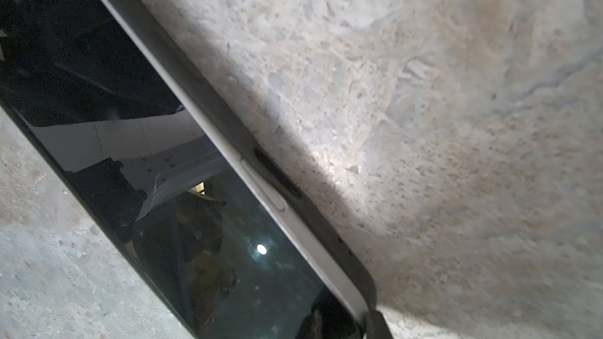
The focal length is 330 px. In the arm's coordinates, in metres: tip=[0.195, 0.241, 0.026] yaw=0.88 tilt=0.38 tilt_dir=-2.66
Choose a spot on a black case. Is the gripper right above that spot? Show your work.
Black case: pixel (322, 235)
Where the gripper would land: (334, 327)
Error right in the picture ≈ -0.007 m
Error up in the picture ≈ 0.024 m
Picture right, in the arm's axes = (cos(yaw), sin(yaw)) = (cos(0.88), sin(0.88)) = (0.637, 0.771)
Picture up, in the arm's axes = (-sin(yaw), cos(yaw)) = (-0.771, 0.637)
Move = error right · picture right + error up · picture up = -0.007 · (0.637, 0.771) + 0.024 · (-0.771, 0.637) = (-0.023, 0.010) m
Target = tip + move = (0.195, 0.241) + (-0.023, 0.010) = (0.172, 0.251) m
Length of the move = √((-0.023)² + 0.010²) = 0.025 m
Lined up (within 0.02 m)? 0.025 ≥ 0.02, so no
